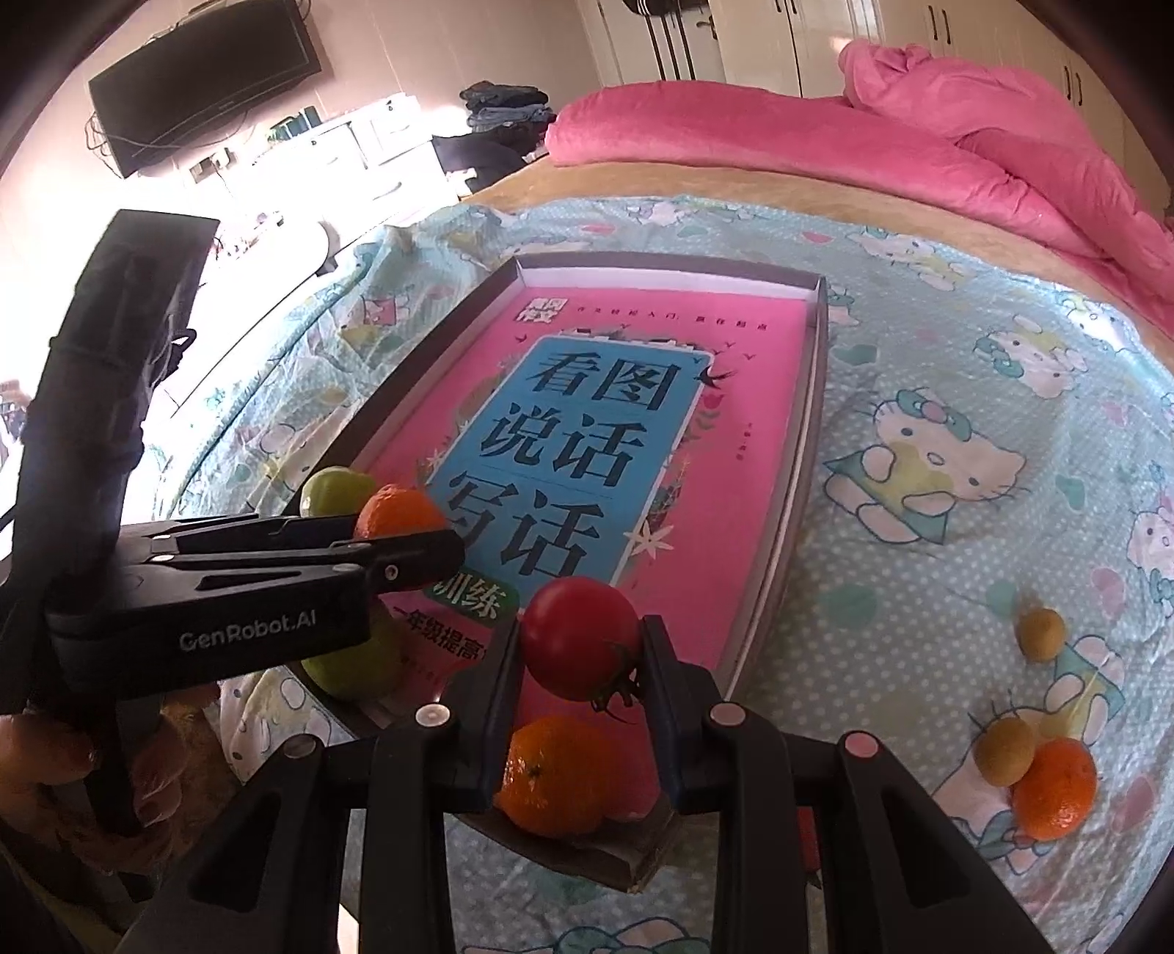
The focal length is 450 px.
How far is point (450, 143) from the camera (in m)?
1.168
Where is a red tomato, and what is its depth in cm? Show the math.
Position in the image: (580, 627)
Edges: (574, 700), (586, 577)
Span in pixels = √((586 - 574)² + (700 - 577)²) = 124 px
Physical span ≈ 3.1 cm
Depth = focal length × physical span / span in pixels = 450 × 3.1 / 124 = 11.2 cm
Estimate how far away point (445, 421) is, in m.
0.249
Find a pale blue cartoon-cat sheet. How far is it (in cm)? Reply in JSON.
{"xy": [952, 349], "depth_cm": 20.6}
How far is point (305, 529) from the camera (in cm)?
15.7
